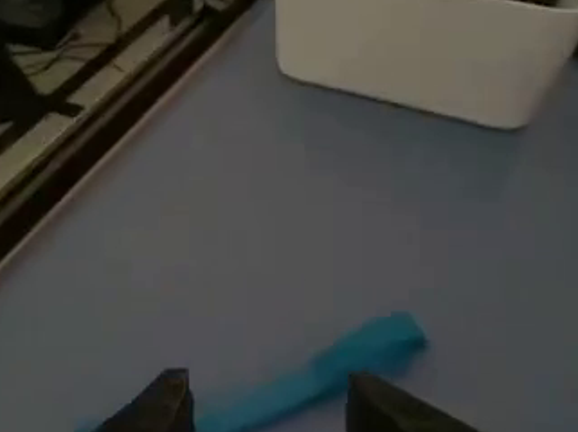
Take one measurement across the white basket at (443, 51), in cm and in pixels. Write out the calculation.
True size ≈ 18.0 cm
Edge pixels: (278, 49), (573, 49)
Size in pixels = 573 - 278 = 295 px
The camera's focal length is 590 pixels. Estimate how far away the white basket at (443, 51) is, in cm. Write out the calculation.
Distance = focal length · true size / size in pixels = 590 · 18.0 / 295 = 36.0 cm
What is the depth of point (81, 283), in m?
0.298
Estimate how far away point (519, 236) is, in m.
0.311
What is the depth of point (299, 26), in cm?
38.5
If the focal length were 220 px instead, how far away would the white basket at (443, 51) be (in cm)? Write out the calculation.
Distance = focal length · true size / size in pixels = 220 · 18.0 / 295 = 13.4 cm
